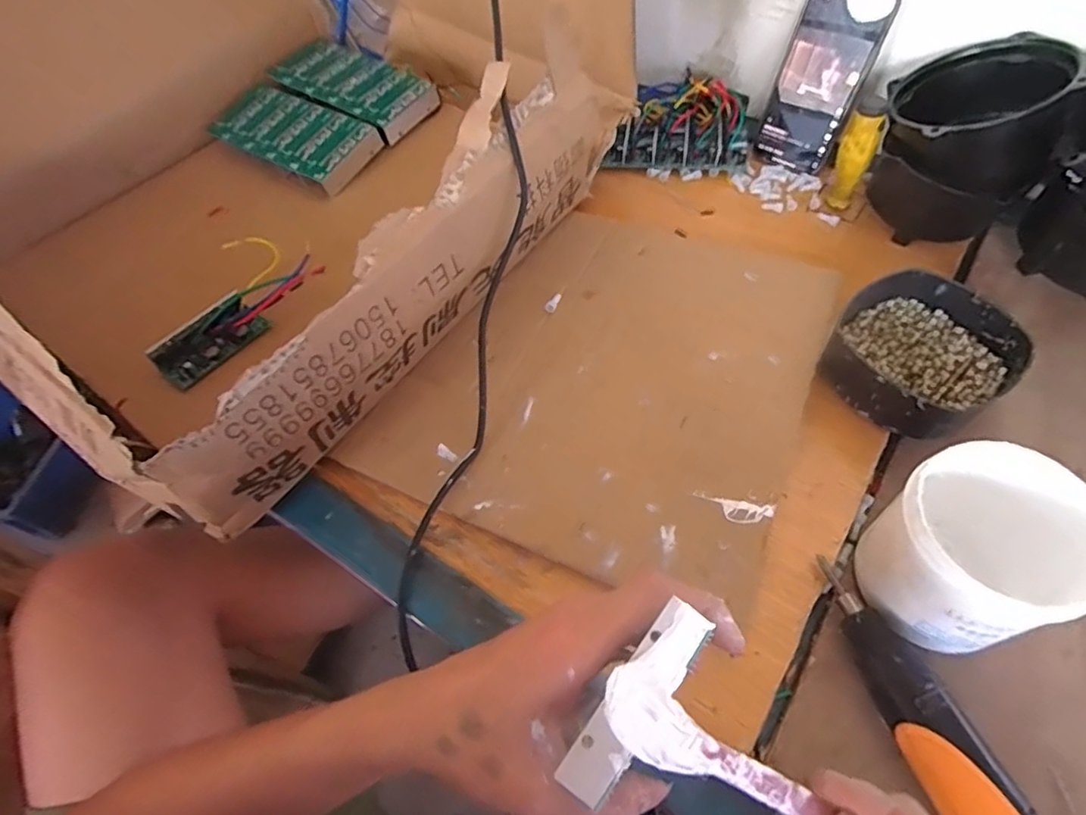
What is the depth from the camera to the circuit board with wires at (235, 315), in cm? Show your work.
Opposite edges: (166, 380), (321, 266)
True size parallel to the image plane ~ 15.1 cm
Size in the image = sqrt((321 - 166)**2 + (380 - 266)**2) = 192 px
Focal length ~ 590 px
Distance = focal length * true size / size in the image = 590 * 15.1 / 192 = 46.4 cm
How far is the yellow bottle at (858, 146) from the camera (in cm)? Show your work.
Opposite edges: (880, 96), (828, 209)
True size parallel to the image plane ~ 11.4 cm
Size in the image = sqrt((880 - 828)**2 + (209 - 96)**2) = 124 px
Distance = focal length * true size / size in the image = 590 * 11.4 / 124 = 54.2 cm
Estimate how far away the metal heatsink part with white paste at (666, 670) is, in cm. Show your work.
Opposite edges: (693, 607), (574, 796)
True size parallel to the image plane ~ 8.5 cm
Size in the image = sqrt((693 - 574)**2 + (796 - 607)**2) = 223 px
Distance = focal length * true size / size in the image = 590 * 8.5 / 223 = 22.5 cm
